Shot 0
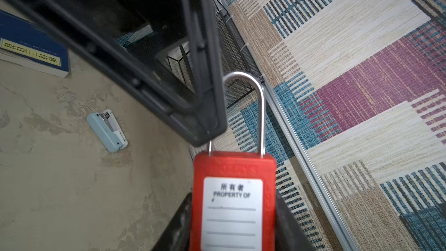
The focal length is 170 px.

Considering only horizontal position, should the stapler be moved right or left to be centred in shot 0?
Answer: Right.
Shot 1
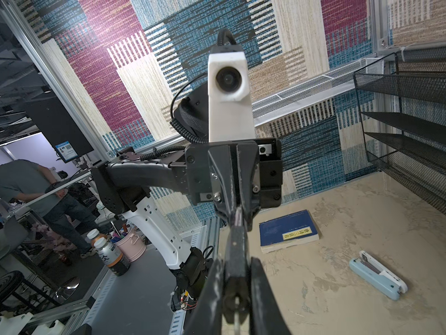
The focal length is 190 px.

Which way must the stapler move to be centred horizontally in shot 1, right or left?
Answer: Left.
